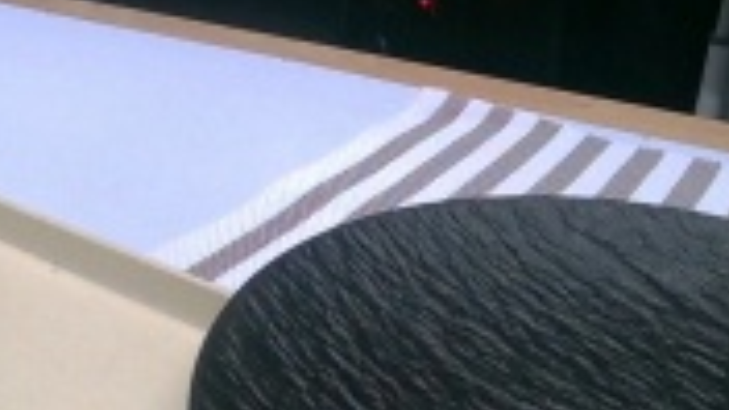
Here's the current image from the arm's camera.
distance from camera to the point at (606, 374)? Answer: 9.6 inches
How far does the point at (209, 233) lie from the point of view of this shot? Answer: 12.7 inches
Between the point at (486, 109) and the point at (457, 291), what's closest to the camera? Answer: the point at (457, 291)
